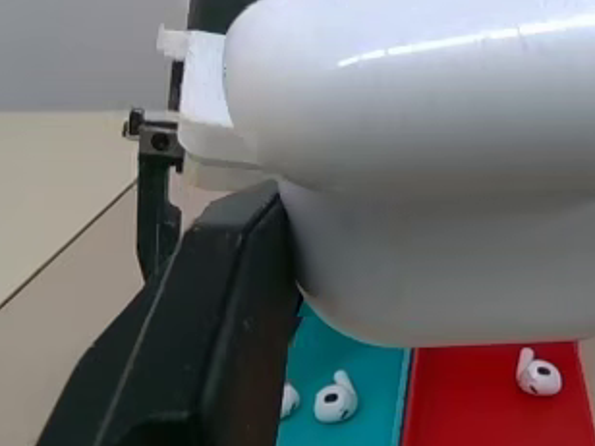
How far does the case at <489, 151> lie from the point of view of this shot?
7.2 centimetres
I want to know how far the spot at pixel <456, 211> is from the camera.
8.5 centimetres
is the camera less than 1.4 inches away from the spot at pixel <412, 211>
No
